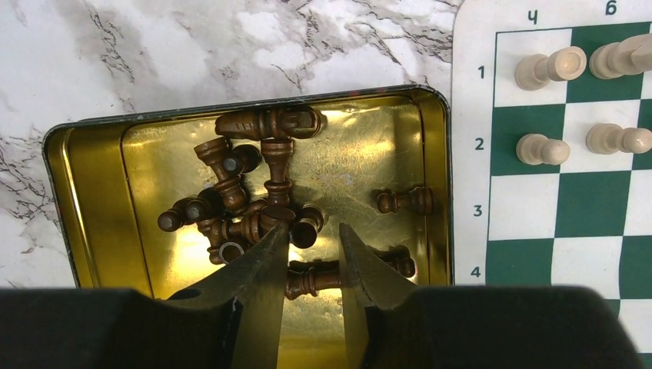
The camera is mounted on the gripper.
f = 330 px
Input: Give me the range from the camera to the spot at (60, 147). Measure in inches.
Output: 5.7in
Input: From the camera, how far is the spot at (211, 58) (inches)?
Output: 7.1in
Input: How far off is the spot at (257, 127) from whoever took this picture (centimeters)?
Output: 16.6cm
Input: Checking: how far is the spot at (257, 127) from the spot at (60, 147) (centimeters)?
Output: 8.5cm
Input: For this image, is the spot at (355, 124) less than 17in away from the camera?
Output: Yes
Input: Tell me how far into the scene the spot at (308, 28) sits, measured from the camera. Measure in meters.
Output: 0.175m
